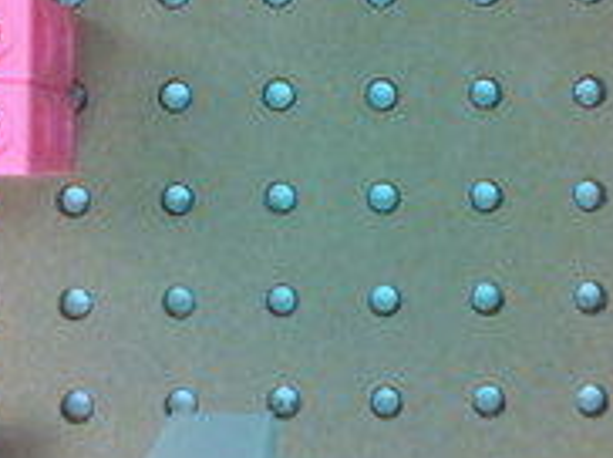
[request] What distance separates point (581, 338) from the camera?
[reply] 5.2 cm
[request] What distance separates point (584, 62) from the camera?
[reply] 25.2 cm
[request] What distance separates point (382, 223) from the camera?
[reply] 25.6 cm
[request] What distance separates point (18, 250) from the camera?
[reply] 25.8 cm
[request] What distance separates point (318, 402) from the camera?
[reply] 25.9 cm
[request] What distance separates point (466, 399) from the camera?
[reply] 8.0 cm
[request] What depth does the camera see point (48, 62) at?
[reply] 23.1 cm
